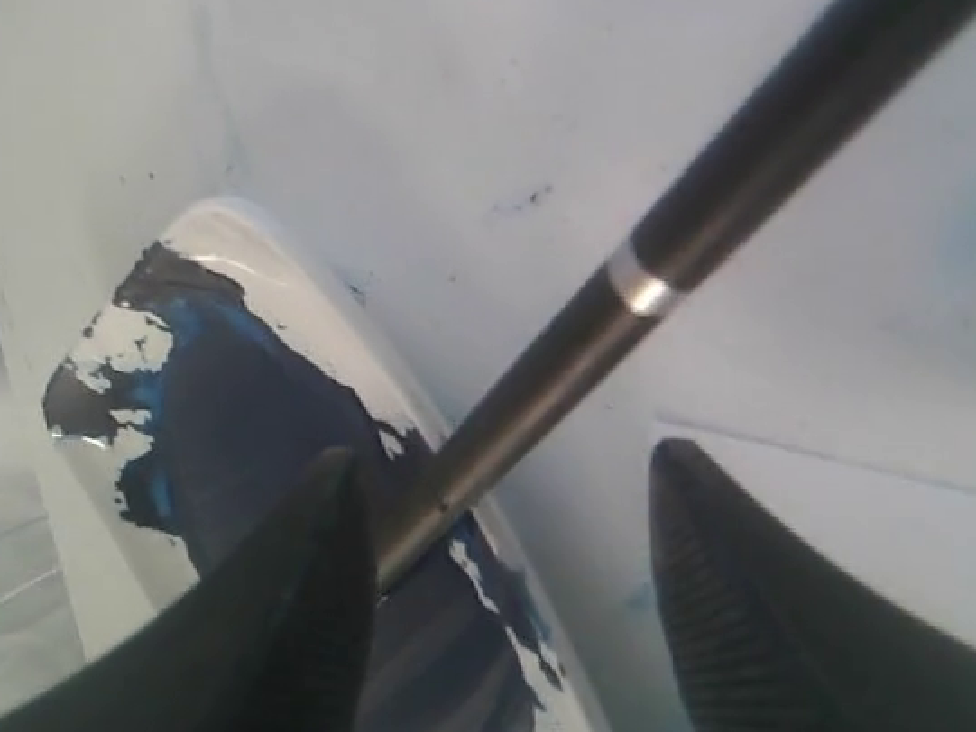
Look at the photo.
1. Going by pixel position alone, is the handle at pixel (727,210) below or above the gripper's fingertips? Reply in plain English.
The handle at pixel (727,210) appears above the gripper's fingertips in the image.
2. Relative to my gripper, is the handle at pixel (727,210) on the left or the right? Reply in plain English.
To line up with the handle at pixel (727,210), the gripper must shift right.
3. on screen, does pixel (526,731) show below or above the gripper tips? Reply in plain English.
Pixel (526,731) appears below the gripper tips in the image.
